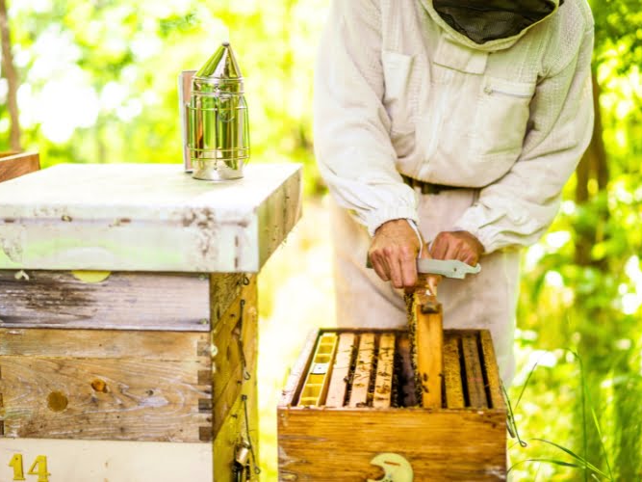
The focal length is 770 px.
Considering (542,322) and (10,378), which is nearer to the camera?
(10,378)

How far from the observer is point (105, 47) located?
394 centimetres

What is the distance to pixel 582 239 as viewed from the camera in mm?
4104

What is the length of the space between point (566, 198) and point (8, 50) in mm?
3547

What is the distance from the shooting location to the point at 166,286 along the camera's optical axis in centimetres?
137

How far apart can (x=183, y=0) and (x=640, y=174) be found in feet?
7.60

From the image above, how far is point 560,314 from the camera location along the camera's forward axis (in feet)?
13.4

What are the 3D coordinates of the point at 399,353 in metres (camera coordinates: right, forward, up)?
(0.18, 1.79, -0.26)

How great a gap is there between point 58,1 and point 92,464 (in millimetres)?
3199

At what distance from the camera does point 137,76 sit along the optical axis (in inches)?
170

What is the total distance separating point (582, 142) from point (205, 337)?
1.22 metres

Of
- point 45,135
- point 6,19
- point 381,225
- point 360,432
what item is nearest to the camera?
point 360,432

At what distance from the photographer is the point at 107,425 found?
1416mm

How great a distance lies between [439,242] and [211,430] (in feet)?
2.48

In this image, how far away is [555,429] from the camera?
311 centimetres

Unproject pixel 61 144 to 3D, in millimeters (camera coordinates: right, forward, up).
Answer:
(-1383, 4078, 515)

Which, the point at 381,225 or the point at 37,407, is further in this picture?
the point at 381,225

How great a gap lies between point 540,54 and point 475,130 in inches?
9.7

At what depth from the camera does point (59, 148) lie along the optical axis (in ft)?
13.2

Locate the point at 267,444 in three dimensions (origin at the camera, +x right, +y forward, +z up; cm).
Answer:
(-21, 300, -79)

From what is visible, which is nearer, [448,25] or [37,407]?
[37,407]

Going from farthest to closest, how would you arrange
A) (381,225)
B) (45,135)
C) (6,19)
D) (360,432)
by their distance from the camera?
(45,135)
(6,19)
(381,225)
(360,432)

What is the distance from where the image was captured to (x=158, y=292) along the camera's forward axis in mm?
1378
